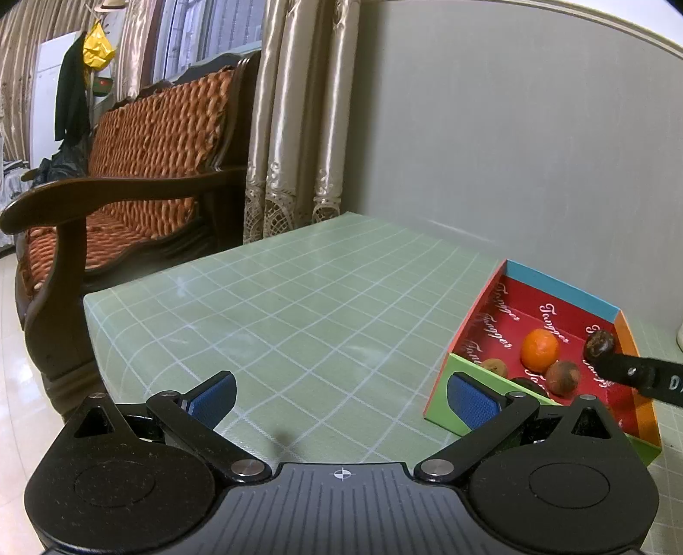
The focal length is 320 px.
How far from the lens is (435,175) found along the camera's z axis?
0.610 meters

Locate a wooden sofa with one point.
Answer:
(126,170)

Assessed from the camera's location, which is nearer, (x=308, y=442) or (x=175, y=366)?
(x=308, y=442)

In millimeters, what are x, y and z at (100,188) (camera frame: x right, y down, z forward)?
(-426, -165, 440)

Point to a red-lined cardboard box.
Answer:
[482,309]

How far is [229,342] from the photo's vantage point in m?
0.246

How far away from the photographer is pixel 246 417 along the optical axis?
7.07 inches

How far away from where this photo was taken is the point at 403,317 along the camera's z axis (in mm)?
317

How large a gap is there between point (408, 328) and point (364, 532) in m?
0.266

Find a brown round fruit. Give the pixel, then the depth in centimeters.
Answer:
(563, 375), 21.1 centimeters

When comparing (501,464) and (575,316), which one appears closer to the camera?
(501,464)

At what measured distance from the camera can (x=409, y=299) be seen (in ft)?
1.156

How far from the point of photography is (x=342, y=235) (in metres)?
0.524

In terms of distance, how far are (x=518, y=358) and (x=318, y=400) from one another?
7.68 inches

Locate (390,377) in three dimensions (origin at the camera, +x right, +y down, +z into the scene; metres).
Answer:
(0.037, 0.075, 0.235)

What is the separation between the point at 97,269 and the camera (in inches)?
20.69

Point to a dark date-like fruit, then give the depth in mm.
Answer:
[598,343], 256 mm

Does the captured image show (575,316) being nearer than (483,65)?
Yes

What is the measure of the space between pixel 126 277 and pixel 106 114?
59.02 inches

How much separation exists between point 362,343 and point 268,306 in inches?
3.89

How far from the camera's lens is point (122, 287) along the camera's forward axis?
0.294 metres
